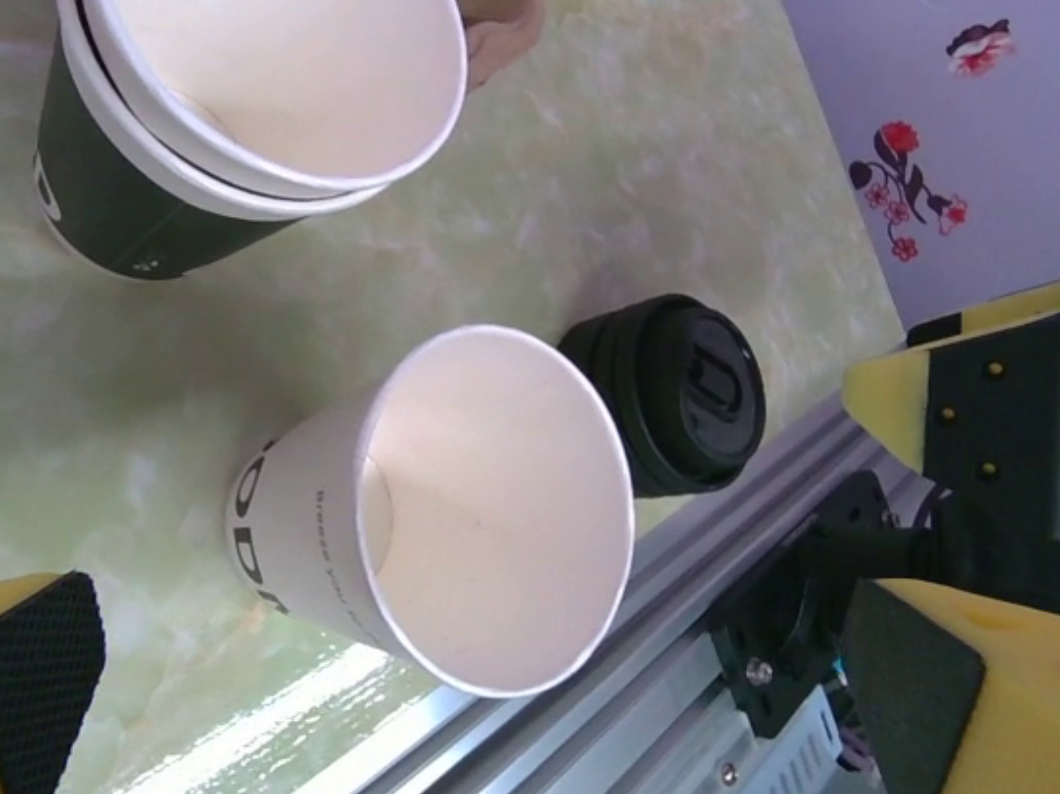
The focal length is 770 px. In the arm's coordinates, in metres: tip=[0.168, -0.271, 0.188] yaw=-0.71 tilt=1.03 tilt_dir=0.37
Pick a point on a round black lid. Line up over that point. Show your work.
Round black lid: at (702, 391)
Where the gripper would land: (107, 585)
Gap right in the image: about 0.206 m
Gap up in the image: about 0.081 m
Image right, in the arm's axes = (cos(yaw), sin(yaw)) = (cos(-0.71), sin(-0.71)) = (0.758, -0.652)
Image up, in the arm's axes = (-sin(yaw), cos(yaw)) = (0.652, 0.758)
Move = gap right * image right + gap up * image up = 0.206 * (0.758, -0.652) + 0.081 * (0.652, 0.758) = (0.209, -0.073) m
New position = tip + move = (0.168, -0.271) + (0.209, -0.073) = (0.377, -0.344) m
Length of the move = sqrt(0.209^2 + (-0.073)^2) = 0.221 m
Lined up to begin with (within 0.02 m)? 0.221 >= 0.02, so no
